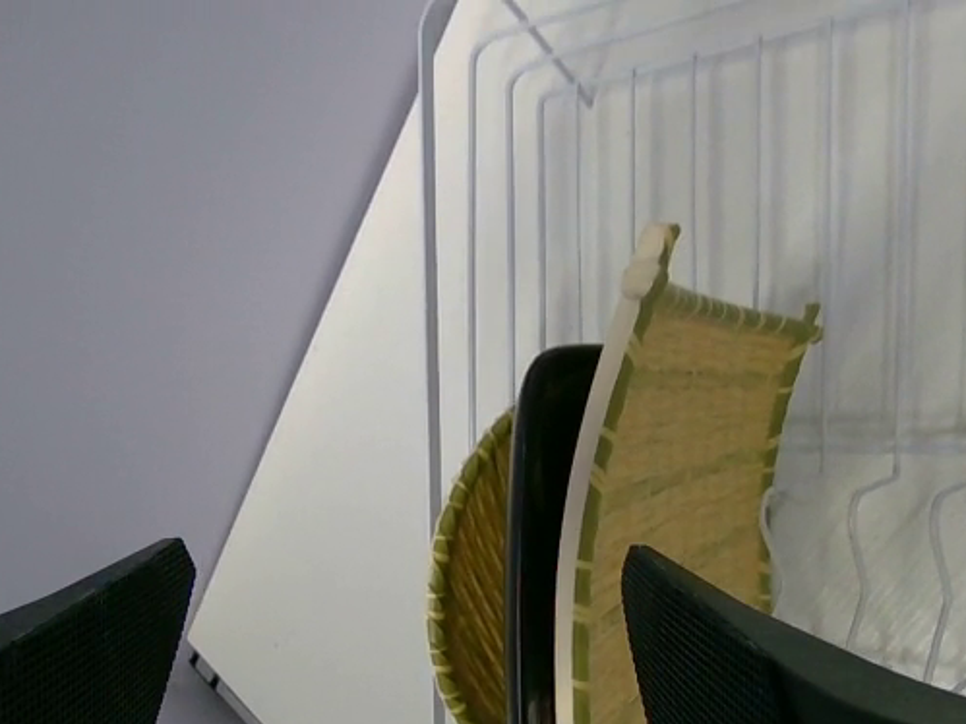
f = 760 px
Moving left or right — which one takes the gripper away from the black plate @ [544, 421]?
left
Do the jaws appear to the left of the rack @ [846, 153]? Answer yes or no.
Yes.
Is the rack @ [846, 153] positioned on the right or on the left of the yellow bamboo plate @ [678, 440], as seen in the image?
right
Would the gripper fingertips undershoot the black plate @ [544, 421] given a forward move of 20cm? Answer yes or no.
No.
Does the gripper undershoot the rack @ [846, 153] with its fingertips when it advances 20cm in its pointing direction? Answer yes or no.
Yes.
Image-space vertical direction of the black plate @ [544, 421] relative to the rack @ [846, 153]: up or down?
down
